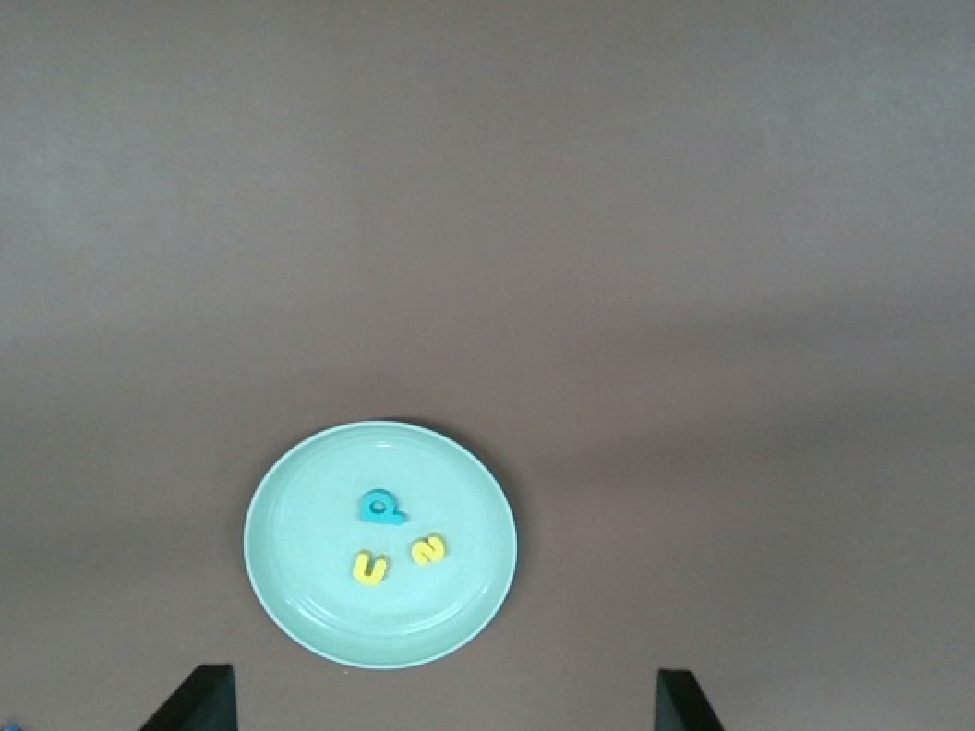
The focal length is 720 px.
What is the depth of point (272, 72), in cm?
45.9
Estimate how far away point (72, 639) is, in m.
0.558
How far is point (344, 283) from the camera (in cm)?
49.7
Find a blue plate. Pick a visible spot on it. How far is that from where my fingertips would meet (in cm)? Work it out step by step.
Where the fingertips would meet: at (452, 685), depth ≈ 16.4 cm
Blue plate: at (377, 528), depth ≈ 54.1 cm
Forward = object depth - fingertip depth = 54.1 - 16.4 = 37.7 cm
Right of the fingertips ≈ -8.1 cm
Down from the fingertips ≈ 1.8 cm
Distance = √(forward² + right² + down²) = √(37.7² + (-8.1)² + 1.8²) = 38.6 cm
